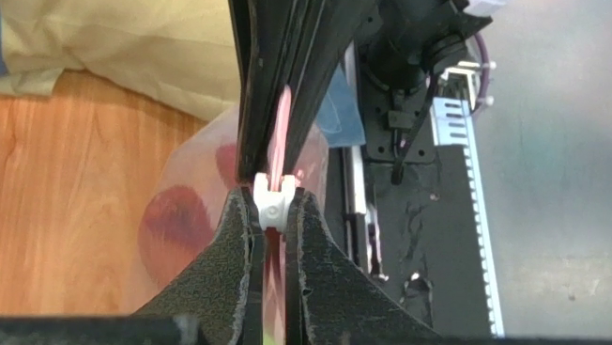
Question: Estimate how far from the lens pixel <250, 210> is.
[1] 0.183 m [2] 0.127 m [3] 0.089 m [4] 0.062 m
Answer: [2]

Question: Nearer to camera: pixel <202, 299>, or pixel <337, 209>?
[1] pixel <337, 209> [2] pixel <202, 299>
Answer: [2]

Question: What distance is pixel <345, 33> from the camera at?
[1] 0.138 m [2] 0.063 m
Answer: [1]

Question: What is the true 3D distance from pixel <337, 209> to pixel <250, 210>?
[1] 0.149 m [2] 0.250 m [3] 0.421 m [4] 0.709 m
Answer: [3]

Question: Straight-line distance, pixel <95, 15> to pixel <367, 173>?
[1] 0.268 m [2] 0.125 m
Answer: [1]

